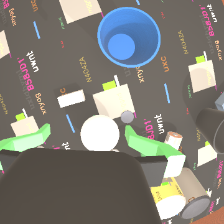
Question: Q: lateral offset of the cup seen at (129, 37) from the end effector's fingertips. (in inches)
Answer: 2.4 in right

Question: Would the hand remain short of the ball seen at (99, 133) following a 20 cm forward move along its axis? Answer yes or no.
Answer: no

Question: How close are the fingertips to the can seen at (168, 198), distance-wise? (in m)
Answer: 0.185 m

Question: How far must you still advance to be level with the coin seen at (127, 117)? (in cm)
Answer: 15.3 cm

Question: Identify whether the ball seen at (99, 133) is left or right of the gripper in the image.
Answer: right

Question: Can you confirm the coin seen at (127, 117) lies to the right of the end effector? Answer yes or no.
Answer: yes

